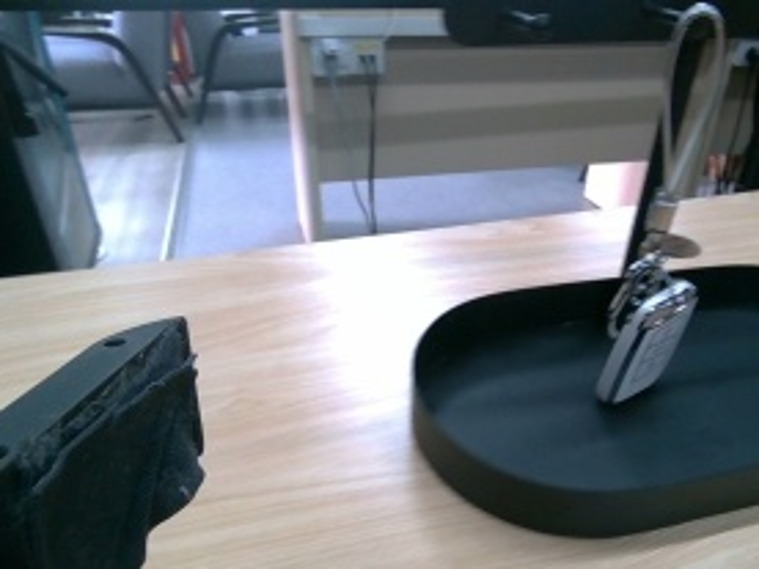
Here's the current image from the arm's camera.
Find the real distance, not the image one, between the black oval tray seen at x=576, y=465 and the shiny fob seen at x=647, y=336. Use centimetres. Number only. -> 7.0
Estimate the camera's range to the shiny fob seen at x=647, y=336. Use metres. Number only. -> 0.284
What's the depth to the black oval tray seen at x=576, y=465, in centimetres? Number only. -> 27.7
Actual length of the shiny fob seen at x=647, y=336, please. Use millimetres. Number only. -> 71
